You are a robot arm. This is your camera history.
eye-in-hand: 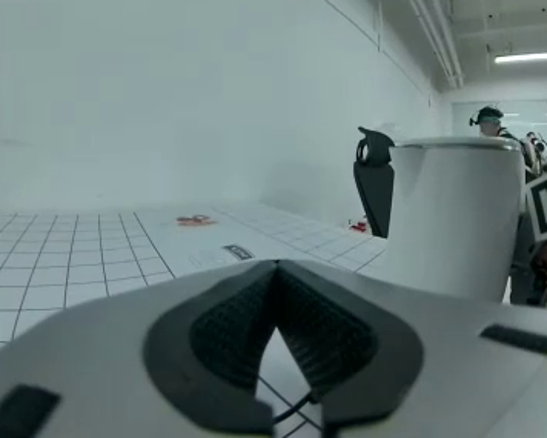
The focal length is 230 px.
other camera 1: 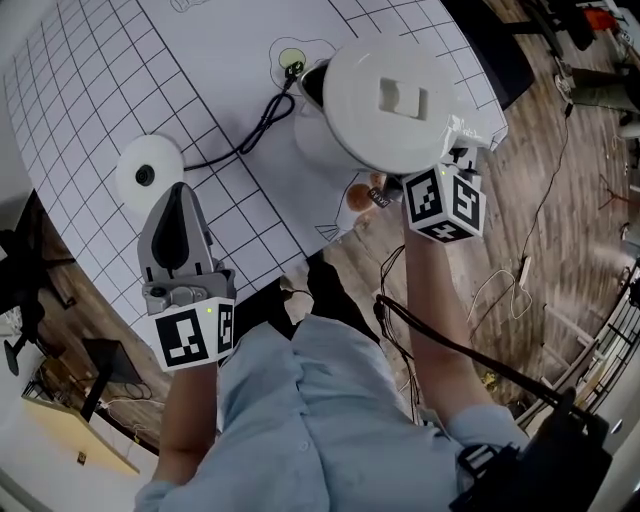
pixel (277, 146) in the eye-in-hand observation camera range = 116 cm
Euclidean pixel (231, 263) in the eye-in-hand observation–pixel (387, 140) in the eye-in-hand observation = 95 cm
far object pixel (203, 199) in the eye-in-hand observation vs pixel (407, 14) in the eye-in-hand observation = pixel (407, 14) in the eye-in-hand observation
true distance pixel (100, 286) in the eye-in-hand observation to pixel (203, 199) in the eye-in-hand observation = 64 cm
